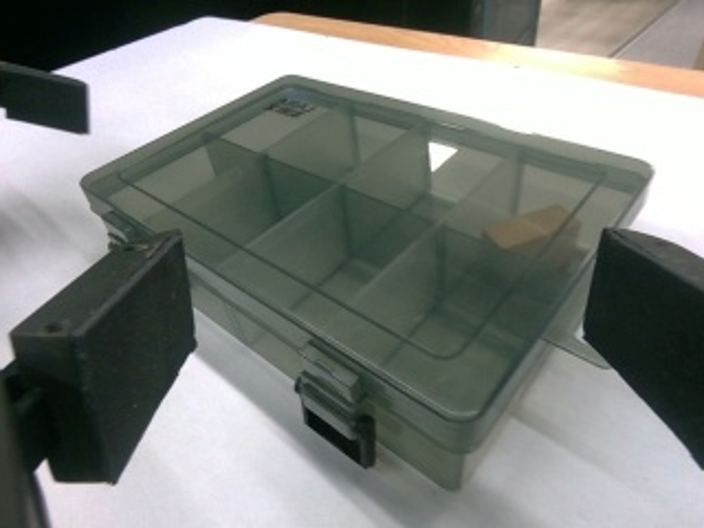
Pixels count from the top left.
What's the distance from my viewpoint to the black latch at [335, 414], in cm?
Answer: The camera is 13.4 centimeters from the black latch at [335, 414].
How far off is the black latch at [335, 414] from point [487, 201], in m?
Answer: I get 0.095 meters.
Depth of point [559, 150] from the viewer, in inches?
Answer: 7.5 inches.
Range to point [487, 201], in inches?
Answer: I'd say 6.9 inches.
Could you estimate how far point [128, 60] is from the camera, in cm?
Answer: 48.0 centimeters, roughly.
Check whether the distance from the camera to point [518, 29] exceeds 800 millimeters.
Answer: yes
